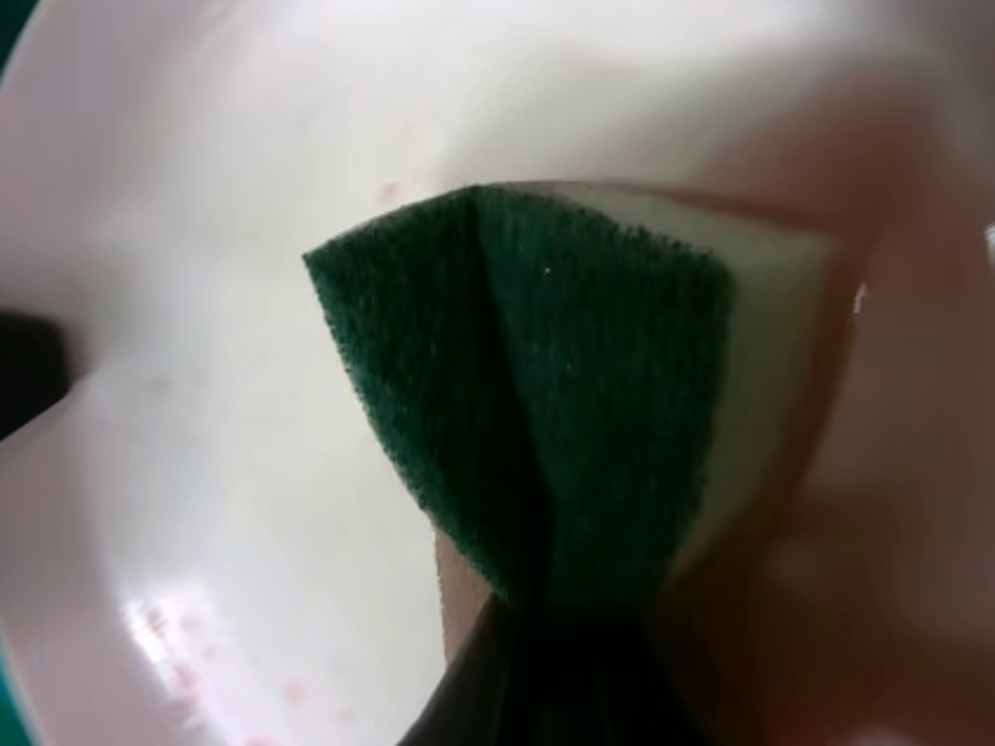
Is the claw currently positioned right of the white plate at (283,71)?
Answer:
yes
If the robot picked up the white plate at (283,71) and carried it to the rough green sponge at (492,391), would that object end up farther from the camera or closer to it than where it started?
Answer:
closer
Compared to the rough green sponge at (492,391), is the white plate at (283,71) more to the left or to the right in this photo?
Answer:
left
Compared with the white plate at (283,71), is the rough green sponge at (492,391) down or up in the picture?
Answer:
down
